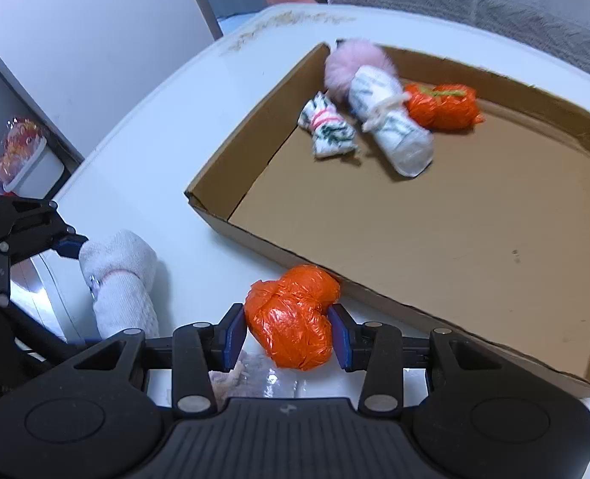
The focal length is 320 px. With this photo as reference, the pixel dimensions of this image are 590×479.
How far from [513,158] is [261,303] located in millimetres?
218

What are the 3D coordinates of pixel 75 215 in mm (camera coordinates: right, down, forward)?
(-263, -29, 313)

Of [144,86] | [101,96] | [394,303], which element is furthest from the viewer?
[144,86]

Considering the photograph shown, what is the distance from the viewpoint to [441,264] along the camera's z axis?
0.581 ft

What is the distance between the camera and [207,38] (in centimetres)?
112.4

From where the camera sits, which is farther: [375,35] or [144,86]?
[144,86]

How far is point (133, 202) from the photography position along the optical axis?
28.8 cm

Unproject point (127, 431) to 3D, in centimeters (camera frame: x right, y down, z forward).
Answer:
(-3.2, 3.7, 4.6)

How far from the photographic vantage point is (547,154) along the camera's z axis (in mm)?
193

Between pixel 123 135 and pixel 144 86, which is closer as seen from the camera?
pixel 123 135

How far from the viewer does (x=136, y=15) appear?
2.736ft

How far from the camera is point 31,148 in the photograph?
3.127ft

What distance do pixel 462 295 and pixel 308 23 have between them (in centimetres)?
43.0

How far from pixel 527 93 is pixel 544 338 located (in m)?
0.195

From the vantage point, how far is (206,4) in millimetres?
1033

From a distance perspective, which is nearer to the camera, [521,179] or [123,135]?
[521,179]

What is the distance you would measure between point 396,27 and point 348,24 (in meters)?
0.069

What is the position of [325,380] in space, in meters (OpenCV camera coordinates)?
(0.017, 0.077, 0.161)

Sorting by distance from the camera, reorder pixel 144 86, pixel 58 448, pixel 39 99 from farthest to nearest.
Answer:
pixel 144 86 > pixel 39 99 > pixel 58 448

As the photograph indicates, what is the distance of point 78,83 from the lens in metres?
0.810

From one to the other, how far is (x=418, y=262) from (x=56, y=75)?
1173 millimetres

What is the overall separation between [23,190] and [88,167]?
3.547 ft

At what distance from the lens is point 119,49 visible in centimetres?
86.3
